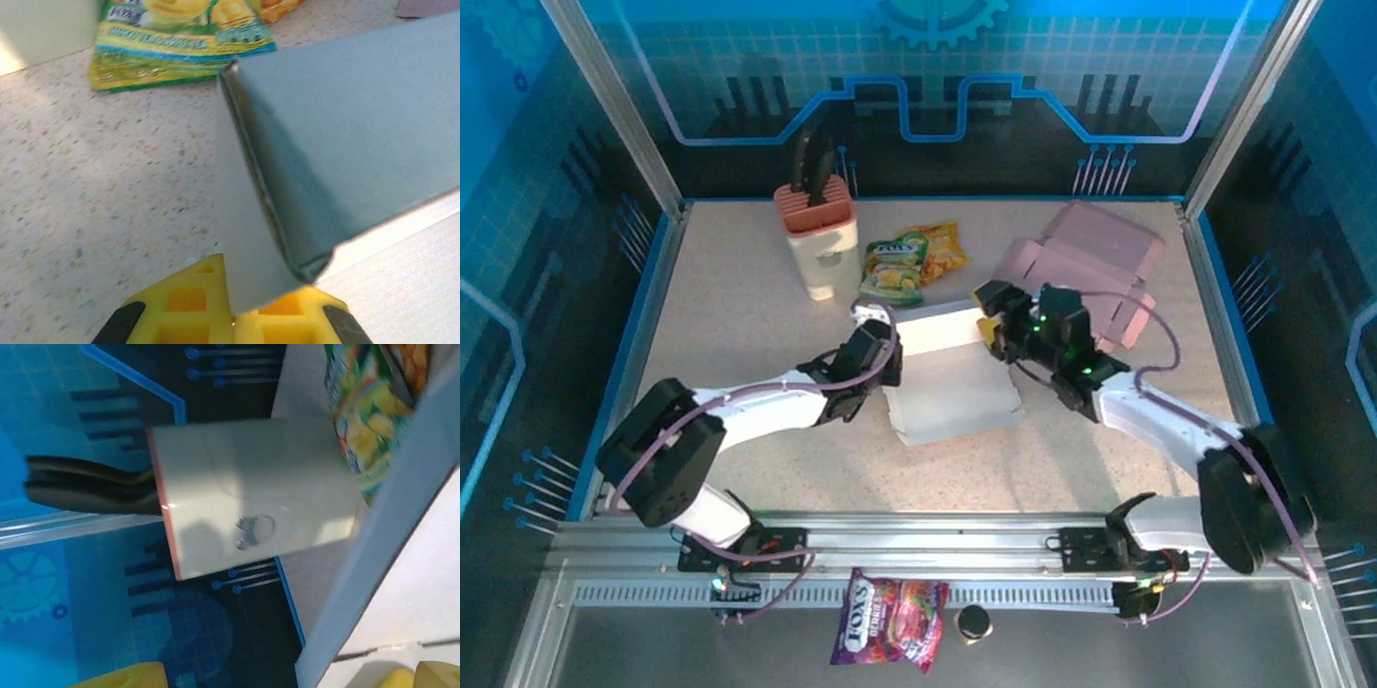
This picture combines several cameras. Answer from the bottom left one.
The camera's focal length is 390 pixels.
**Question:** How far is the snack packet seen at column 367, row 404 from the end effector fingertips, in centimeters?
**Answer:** 25.1

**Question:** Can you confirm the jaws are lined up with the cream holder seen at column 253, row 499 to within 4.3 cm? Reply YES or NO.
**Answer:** NO

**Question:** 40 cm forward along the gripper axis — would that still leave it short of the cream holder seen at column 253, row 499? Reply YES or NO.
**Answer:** NO

